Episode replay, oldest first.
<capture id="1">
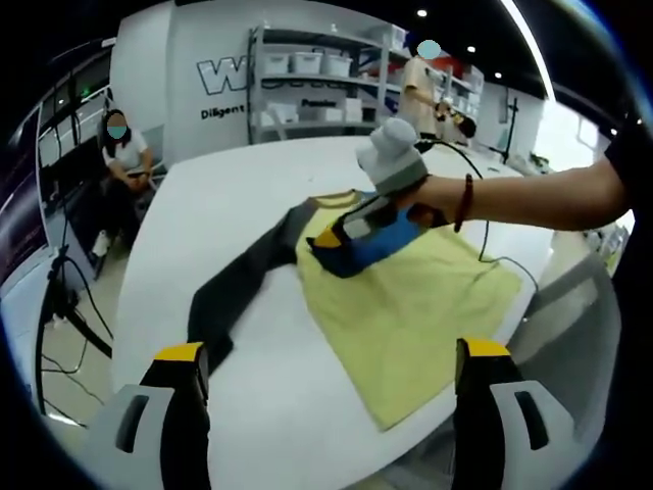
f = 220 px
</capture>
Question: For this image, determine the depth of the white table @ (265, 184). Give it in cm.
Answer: 55.8 cm

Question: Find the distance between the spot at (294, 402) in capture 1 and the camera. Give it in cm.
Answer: 16.9 cm

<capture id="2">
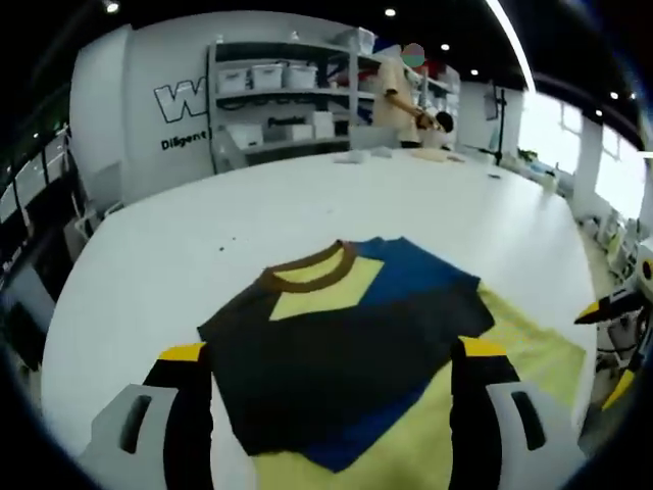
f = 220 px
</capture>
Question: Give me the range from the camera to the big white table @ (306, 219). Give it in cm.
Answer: 41.3 cm

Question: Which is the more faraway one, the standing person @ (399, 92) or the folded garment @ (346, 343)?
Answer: The standing person

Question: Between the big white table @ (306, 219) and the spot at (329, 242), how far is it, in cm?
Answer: 9.0 cm

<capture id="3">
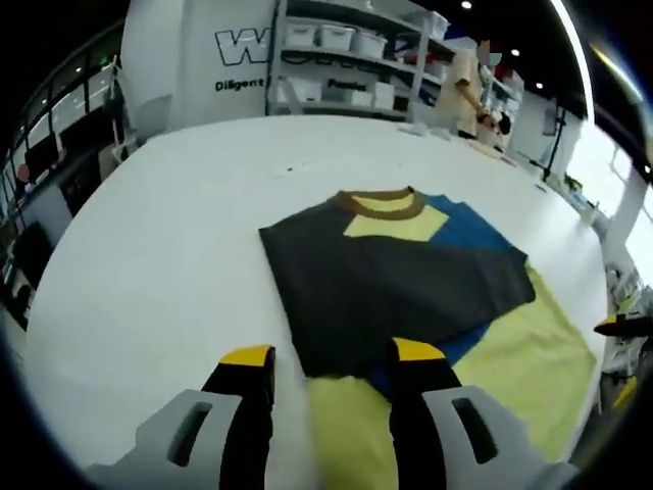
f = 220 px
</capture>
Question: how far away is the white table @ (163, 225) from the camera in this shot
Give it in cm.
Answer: 20.9 cm

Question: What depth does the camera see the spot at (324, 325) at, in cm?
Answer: 14.0 cm

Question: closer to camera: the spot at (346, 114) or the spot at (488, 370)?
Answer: The spot at (488, 370)

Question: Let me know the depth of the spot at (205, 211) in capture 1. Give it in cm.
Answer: 43.6 cm

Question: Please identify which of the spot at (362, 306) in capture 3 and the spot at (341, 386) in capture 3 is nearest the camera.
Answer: The spot at (341, 386) in capture 3

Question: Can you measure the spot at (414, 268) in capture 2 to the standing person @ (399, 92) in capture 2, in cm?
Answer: 149.6 cm

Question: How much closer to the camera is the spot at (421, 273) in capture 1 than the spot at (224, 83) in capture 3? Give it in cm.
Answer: 129.7 cm

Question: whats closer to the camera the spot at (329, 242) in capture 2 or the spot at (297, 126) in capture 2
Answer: The spot at (329, 242) in capture 2

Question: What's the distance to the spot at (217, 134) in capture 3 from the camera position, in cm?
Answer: 52.0 cm

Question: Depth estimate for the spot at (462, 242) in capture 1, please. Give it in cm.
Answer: 38.0 cm

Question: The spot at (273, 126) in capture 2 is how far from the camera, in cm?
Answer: 229.7 cm

